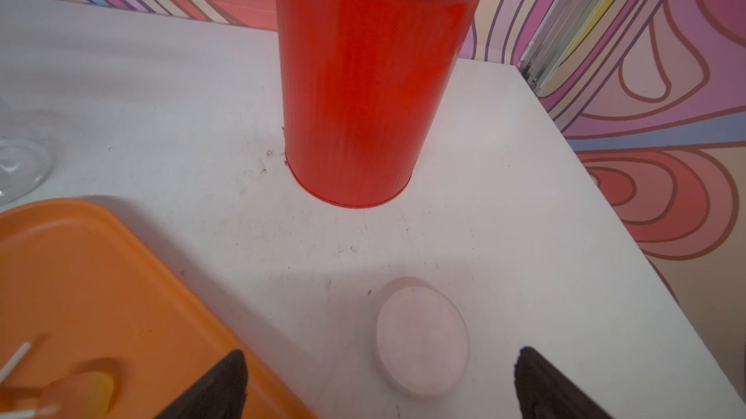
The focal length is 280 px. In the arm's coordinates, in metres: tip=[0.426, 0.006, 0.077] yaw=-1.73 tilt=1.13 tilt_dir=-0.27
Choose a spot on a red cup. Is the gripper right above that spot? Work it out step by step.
Red cup: pixel (366, 86)
Where the gripper would land: (357, 388)
Gap right in the image ≈ -0.017 m (as if seen from straight overhead; perspective puts the point's pixel right of the landing spot)
Gap up in the image ≈ 0.106 m
Image right, in the arm's axes = (cos(yaw), sin(yaw)) = (cos(-1.73), sin(-1.73)) = (-0.159, -0.987)
Image up, in the arm's axes = (-sin(yaw), cos(yaw)) = (0.987, -0.159)
Move = gap right · image right + gap up · image up = -0.017 · (-0.159, -0.987) + 0.106 · (0.987, -0.159) = (0.107, 0.000) m
New position = tip + move = (0.426, 0.006) + (0.107, 0.000) = (0.533, 0.006) m
Length of the move = √(0.107² + 0.000²) = 0.107 m
Lined up (within 0.02 m)? 0.107 ≥ 0.02, so no
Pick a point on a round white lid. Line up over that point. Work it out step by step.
Round white lid: pixel (422, 336)
Where the gripper would land: (357, 388)
Gap right in the image ≈ 0.033 m
Gap up in the image ≈ 0.022 m
Image right, in the arm's axes = (cos(yaw), sin(yaw)) = (cos(-1.73), sin(-1.73)) = (-0.159, -0.987)
Image up, in the arm's axes = (-sin(yaw), cos(yaw)) = (0.987, -0.159)
Move = gap right · image right + gap up · image up = 0.033 · (-0.159, -0.987) + 0.022 · (0.987, -0.159) = (0.016, -0.036) m
New position = tip + move = (0.426, 0.006) + (0.016, -0.036) = (0.442, -0.030) m
Length of the move = √(0.016² + (-0.036)²) = 0.039 m
Lined up already (within 0.02 m)? 0.039 ≥ 0.02, so no
